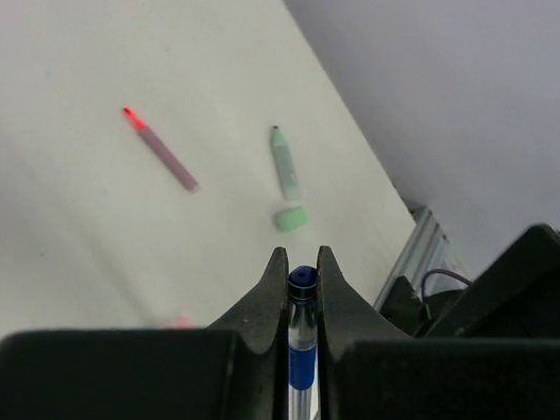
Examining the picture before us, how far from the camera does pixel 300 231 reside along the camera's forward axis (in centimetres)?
52.9

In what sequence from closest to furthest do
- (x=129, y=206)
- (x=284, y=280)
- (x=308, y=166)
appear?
(x=284, y=280) < (x=129, y=206) < (x=308, y=166)

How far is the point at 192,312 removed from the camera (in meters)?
0.394

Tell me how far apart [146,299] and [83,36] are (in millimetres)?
258

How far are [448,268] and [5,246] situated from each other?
70.7cm

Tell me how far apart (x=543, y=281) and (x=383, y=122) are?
1.993 ft

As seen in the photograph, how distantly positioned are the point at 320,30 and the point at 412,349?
77.9 centimetres

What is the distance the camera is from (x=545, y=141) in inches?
24.93

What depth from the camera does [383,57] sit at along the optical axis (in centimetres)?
70.3

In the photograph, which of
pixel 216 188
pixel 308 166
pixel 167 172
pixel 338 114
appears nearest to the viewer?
pixel 167 172

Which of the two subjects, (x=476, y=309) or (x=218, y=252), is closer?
(x=476, y=309)

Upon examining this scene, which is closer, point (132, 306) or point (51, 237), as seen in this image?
point (51, 237)

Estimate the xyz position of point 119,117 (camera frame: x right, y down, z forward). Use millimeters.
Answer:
(-153, -89, 407)

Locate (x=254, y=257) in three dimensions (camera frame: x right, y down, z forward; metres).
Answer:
(-0.028, 0.053, 0.465)

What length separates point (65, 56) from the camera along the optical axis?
0.388 m

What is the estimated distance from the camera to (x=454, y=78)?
65.9 centimetres

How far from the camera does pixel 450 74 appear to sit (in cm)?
65.9

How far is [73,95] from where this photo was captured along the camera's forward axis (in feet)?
1.253

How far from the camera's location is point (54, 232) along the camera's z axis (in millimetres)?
336

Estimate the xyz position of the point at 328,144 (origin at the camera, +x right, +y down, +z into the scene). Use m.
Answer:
(0.076, -0.101, 0.636)

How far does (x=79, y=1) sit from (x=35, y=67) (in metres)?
0.097

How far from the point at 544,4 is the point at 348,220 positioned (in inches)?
16.12

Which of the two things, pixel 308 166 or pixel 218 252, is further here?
pixel 308 166
